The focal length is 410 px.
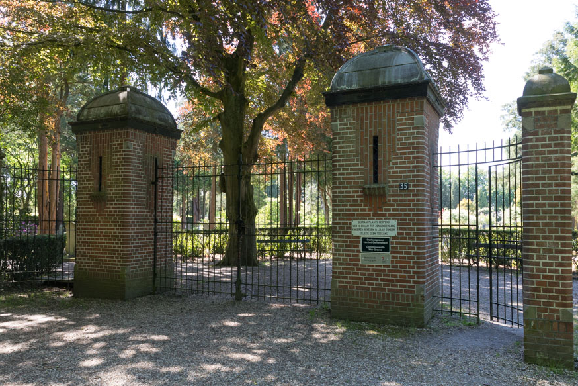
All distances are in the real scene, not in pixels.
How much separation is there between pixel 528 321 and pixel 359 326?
7.36ft

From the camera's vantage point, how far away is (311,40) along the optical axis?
10675 millimetres

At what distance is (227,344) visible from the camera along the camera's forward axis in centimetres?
534

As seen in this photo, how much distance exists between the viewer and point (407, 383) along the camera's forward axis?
4.14 m

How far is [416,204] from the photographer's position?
5.99 metres

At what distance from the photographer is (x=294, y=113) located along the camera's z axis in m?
17.1

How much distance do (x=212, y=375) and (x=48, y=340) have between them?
8.99ft

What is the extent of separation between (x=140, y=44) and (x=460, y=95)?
994 cm

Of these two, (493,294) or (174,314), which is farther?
(493,294)

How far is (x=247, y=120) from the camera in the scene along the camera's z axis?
1631 cm

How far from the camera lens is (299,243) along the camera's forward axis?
1744 centimetres

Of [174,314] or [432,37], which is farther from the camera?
[432,37]

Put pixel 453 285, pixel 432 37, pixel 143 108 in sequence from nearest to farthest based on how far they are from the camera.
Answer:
pixel 143 108 < pixel 453 285 < pixel 432 37

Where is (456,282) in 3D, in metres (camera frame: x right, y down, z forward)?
(4.38, 2.33, 10.78)

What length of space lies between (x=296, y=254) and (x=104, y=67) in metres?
9.75

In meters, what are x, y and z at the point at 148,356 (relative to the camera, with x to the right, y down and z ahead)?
(-1.68, 1.95, 4.86)

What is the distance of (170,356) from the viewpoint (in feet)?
16.0

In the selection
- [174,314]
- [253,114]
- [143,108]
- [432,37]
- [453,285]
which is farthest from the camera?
[253,114]

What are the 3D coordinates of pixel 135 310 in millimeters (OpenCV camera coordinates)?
(-2734, 2087, 7254)

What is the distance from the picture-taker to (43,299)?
27.0 ft

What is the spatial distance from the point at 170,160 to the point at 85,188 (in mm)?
1826

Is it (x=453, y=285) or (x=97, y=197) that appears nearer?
(x=97, y=197)

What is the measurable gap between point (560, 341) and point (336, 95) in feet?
14.2
